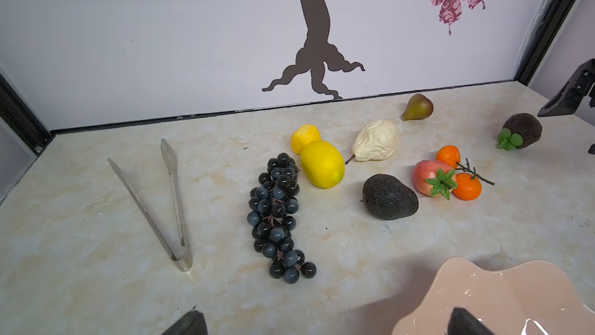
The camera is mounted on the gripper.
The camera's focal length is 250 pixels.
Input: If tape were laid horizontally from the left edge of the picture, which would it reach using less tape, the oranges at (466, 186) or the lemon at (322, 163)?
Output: the lemon
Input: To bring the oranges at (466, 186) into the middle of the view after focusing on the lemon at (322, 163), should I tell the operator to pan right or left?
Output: right
